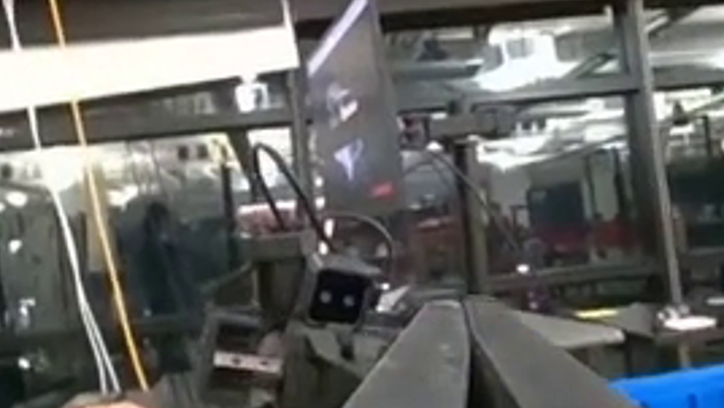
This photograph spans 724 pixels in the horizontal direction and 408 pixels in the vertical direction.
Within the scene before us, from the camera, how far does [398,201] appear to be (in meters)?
1.217

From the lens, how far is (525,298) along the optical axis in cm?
397.3

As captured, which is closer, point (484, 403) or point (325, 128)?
point (484, 403)

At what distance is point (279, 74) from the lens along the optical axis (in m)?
3.904

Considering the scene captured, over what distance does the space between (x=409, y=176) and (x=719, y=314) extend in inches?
62.83

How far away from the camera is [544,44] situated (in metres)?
4.118

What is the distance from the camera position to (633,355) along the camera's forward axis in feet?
8.588

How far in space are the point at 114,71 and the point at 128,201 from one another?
571 millimetres

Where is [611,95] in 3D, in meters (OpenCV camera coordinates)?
(1.187, -0.516, 4.109)

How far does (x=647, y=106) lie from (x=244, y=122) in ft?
6.131

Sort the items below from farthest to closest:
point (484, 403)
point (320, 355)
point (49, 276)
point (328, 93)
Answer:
point (49, 276) > point (328, 93) > point (320, 355) > point (484, 403)

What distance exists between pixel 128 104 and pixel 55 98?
31.0 cm

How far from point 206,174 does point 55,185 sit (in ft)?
2.158

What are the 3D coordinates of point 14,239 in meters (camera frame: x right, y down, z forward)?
(-1.501, 0.149, 3.830)

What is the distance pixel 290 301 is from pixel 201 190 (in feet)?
10.894

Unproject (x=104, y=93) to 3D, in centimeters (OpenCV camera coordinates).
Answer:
(-111.2, -48.2, 380.2)

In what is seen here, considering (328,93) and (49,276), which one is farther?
(49,276)

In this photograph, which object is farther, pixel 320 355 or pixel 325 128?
pixel 325 128

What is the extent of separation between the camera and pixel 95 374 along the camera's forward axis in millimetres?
3784

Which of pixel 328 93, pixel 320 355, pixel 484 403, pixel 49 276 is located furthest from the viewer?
pixel 49 276

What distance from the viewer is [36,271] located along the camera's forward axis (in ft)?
12.556

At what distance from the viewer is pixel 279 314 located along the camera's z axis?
66.1cm

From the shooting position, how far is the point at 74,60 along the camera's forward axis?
3.803 meters
